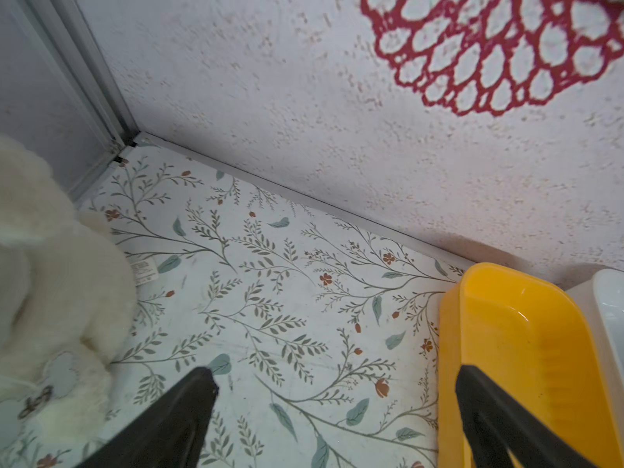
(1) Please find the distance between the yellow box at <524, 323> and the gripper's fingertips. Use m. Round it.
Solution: roughly 0.35 m
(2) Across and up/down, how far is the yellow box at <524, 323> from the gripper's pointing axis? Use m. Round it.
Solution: right by 0.24 m, down by 0.17 m
